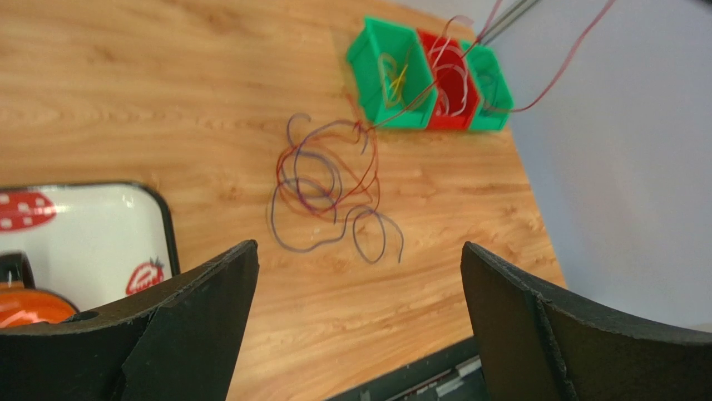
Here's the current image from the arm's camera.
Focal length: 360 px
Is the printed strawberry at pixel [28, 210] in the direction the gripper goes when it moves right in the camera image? no
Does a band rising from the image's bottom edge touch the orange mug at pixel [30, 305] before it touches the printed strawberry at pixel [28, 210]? yes
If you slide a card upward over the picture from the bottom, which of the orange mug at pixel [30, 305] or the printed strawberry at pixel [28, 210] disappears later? the printed strawberry
